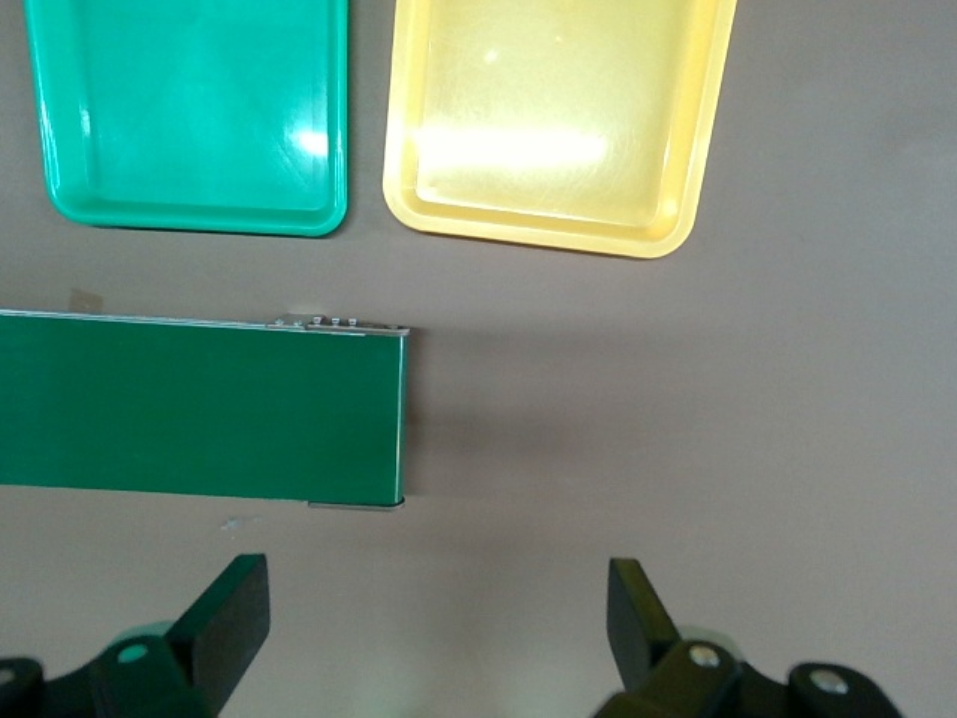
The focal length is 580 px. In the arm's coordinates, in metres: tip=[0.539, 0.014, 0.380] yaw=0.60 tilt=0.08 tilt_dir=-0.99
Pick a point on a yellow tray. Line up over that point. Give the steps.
Yellow tray: pixel (552, 121)
Going straight down, the gripper lands at: (467, 344)
Gap right in the picture ≈ 0.077 m
Gap up in the picture ≈ 0.194 m
Picture right, in the arm's axes = (cos(yaw), sin(yaw)) = (cos(0.60), sin(0.60)) = (0.825, 0.565)
Picture up, in the arm's axes = (-sin(yaw), cos(yaw)) = (-0.565, 0.825)
Move = gap right * picture right + gap up * picture up = 0.077 * (0.825, 0.565) + 0.194 * (-0.565, 0.825) = (-0.046, 0.204) m
Target = tip + move = (0.539, 0.014) + (-0.046, 0.204) = (0.493, 0.218) m
Distance to move = sqrt((-0.046)^2 + 0.204^2) = 0.209 m
Already lined up (within 0.02 m)? 0.209 >= 0.02, so no
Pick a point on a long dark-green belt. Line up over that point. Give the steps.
Long dark-green belt: pixel (193, 404)
Going straight down, the gripper lands at: (467, 344)
Gap right in the picture ≈ -0.228 m
Gap up in the picture ≈ -0.036 m
Picture right, in the arm's axes = (cos(yaw), sin(yaw)) = (cos(0.60), sin(0.60)) = (0.825, 0.565)
Picture up, in the arm's axes = (-sin(yaw), cos(yaw)) = (-0.565, 0.825)
Move = gap right * picture right + gap up * picture up = -0.228 * (0.825, 0.565) + (-0.036) * (-0.565, 0.825) = (-0.168, -0.159) m
Target = tip + move = (0.539, 0.014) + (-0.168, -0.159) = (0.371, -0.145) m
Distance to move = sqrt((-0.168)^2 + (-0.159)^2) = 0.231 m
Already lined up (within 0.02 m)? 0.231 >= 0.02, so no
